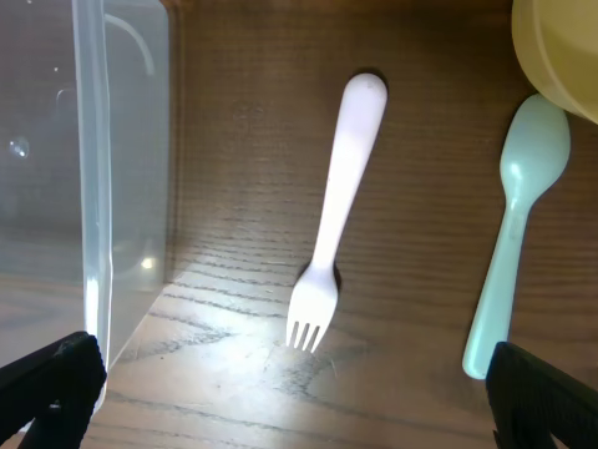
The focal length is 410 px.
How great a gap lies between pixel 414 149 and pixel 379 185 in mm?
26

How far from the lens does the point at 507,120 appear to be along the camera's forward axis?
20.7 cm

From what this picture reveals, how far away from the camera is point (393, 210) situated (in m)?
0.220

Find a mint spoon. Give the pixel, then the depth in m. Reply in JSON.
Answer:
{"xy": [517, 225], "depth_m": 0.216}

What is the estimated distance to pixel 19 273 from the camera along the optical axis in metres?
0.239

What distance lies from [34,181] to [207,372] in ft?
0.497

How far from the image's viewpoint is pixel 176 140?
21.6 cm

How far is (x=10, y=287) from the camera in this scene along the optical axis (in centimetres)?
24.1

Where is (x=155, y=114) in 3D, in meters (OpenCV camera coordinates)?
(-0.077, -0.059, 0.212)

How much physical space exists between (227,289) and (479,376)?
155mm

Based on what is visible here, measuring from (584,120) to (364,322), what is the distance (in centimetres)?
15.6

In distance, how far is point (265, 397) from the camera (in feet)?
0.828

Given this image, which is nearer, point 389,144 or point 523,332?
point 389,144

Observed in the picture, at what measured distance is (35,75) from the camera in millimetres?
210

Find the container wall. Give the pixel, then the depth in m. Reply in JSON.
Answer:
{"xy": [94, 187], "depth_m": 0.220}

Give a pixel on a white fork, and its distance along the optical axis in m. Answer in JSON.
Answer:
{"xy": [329, 213], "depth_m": 0.218}

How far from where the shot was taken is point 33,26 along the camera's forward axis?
0.670 ft

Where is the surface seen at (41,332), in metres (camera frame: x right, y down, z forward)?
(-0.162, 0.068, 0.248)

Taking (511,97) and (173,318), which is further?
(173,318)
